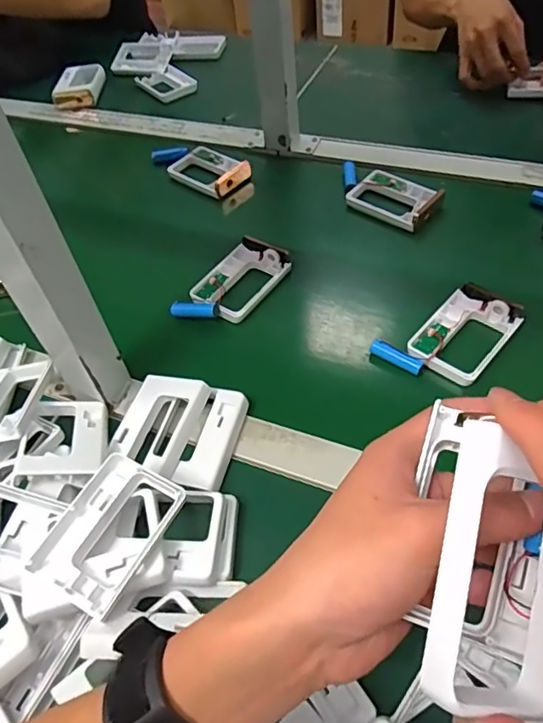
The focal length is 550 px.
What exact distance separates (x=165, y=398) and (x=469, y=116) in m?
0.63

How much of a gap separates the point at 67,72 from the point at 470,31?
63.9 cm

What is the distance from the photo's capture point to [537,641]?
19.0 centimetres

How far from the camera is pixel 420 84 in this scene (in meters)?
0.85

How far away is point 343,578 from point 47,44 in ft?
3.76

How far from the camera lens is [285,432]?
460 millimetres

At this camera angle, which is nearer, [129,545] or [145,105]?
[129,545]

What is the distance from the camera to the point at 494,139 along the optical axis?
0.74m

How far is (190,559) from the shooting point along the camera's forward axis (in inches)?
14.81

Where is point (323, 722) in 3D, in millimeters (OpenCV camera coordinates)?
(31, 213, 323)

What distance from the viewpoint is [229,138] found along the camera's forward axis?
0.76 metres

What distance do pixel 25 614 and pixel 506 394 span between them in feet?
1.06

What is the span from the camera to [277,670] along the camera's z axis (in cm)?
20.5

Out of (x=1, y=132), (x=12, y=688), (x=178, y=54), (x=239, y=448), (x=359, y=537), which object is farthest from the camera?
(x=178, y=54)

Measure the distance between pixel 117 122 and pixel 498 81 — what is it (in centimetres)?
57.1

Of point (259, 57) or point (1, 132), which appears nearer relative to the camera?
point (1, 132)

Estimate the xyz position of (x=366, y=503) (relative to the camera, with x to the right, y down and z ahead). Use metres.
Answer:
(0.038, 0.057, 0.219)

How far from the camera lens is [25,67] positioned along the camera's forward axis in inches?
39.25

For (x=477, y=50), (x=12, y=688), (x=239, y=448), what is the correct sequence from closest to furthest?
(x=12, y=688), (x=239, y=448), (x=477, y=50)

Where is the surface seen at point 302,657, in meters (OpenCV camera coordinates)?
(0.012, 0.111, 0.205)

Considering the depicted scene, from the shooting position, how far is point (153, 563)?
0.36 meters

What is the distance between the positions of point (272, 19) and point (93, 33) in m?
0.62

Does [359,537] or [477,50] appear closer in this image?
[359,537]
